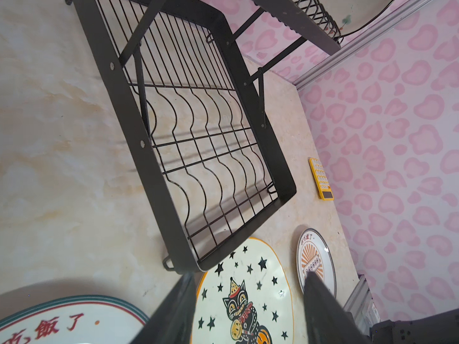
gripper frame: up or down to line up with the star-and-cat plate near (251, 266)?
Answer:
Down.
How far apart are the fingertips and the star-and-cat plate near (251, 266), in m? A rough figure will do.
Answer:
0.30 meters.
